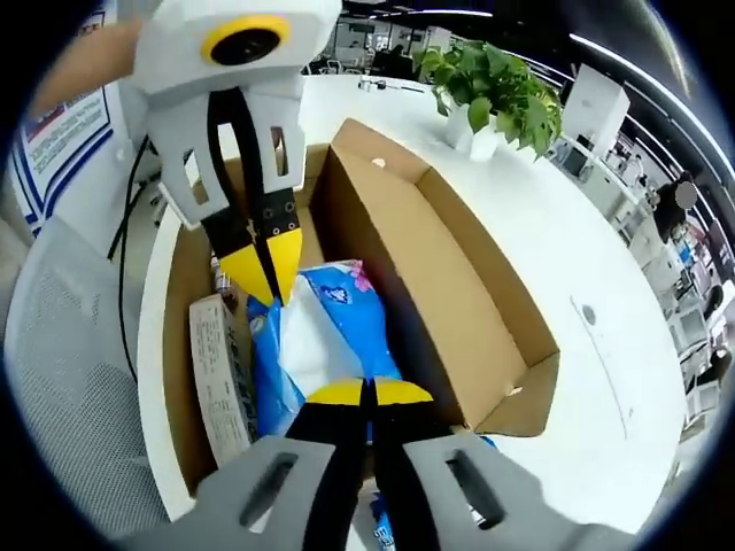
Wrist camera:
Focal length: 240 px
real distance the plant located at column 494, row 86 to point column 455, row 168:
0.205 m
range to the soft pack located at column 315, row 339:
0.136 m
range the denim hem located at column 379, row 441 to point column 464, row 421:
not in this picture
